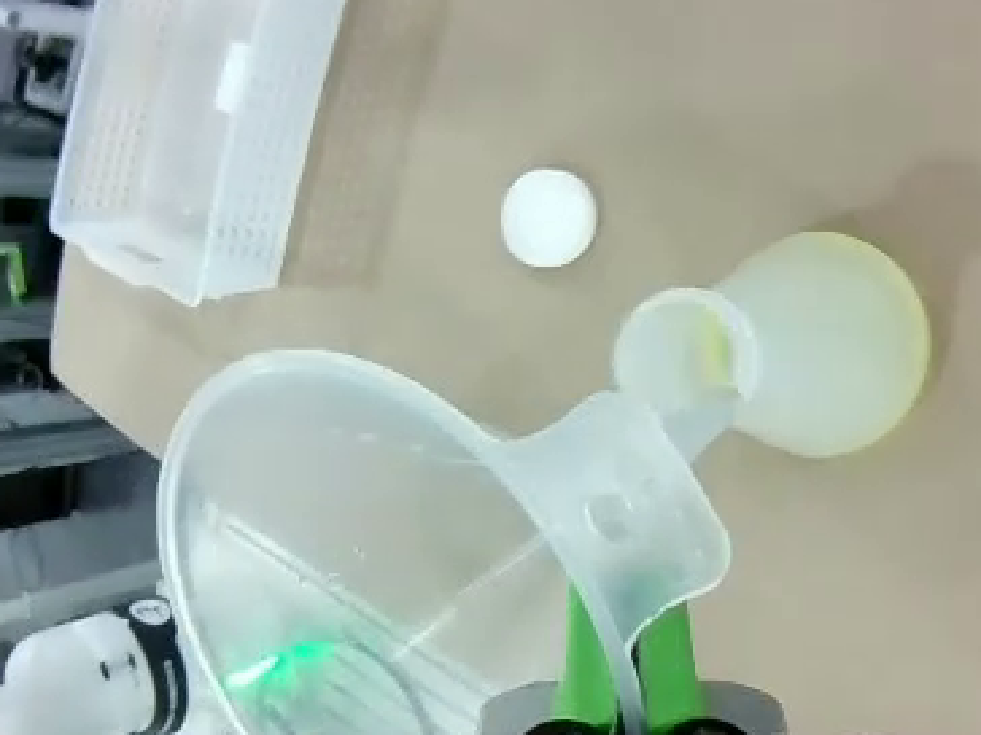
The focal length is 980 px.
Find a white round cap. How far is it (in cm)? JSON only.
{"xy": [548, 205], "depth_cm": 52.1}
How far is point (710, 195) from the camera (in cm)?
48.4
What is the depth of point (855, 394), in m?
0.44
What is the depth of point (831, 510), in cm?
46.1
